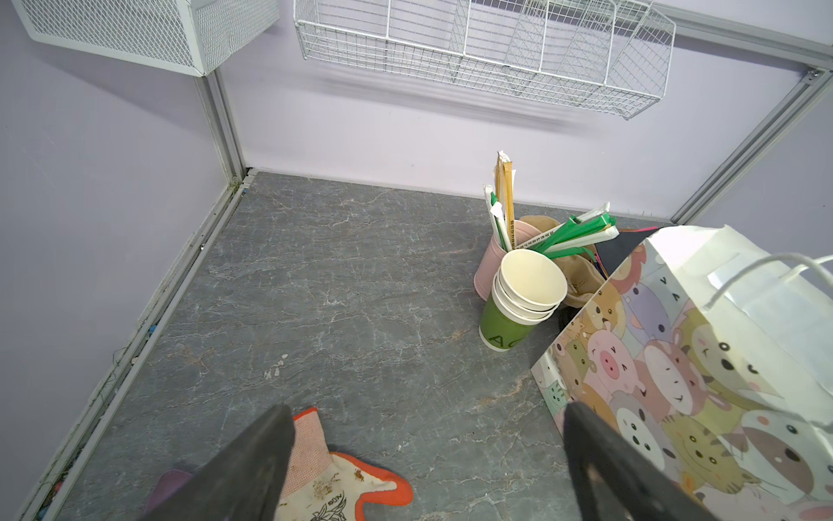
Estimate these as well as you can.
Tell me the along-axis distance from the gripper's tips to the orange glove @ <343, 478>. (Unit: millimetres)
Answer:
114 mm.
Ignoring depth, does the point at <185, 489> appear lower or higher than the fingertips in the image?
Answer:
Lower.
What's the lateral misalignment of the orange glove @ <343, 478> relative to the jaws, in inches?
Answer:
Left by 3.2 in.
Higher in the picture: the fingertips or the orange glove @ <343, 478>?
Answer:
The fingertips.
